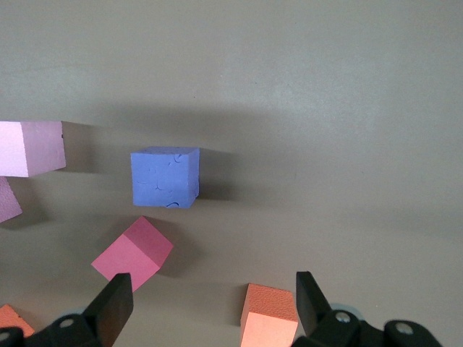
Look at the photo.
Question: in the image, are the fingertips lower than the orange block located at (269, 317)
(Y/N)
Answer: N

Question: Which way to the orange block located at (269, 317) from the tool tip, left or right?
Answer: Right

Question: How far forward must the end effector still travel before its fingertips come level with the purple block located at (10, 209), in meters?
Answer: About 0.204 m

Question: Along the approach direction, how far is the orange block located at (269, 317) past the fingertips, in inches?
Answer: About 5.9 in

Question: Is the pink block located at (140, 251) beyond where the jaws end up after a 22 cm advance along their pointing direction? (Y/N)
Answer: N

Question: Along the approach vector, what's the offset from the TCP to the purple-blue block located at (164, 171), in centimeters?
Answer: About 13.9 cm

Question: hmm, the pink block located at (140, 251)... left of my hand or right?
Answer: Left

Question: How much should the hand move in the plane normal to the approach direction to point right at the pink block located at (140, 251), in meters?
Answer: Left 0.093 m / down 0.045 m

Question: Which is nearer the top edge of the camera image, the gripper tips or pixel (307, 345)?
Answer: The gripper tips

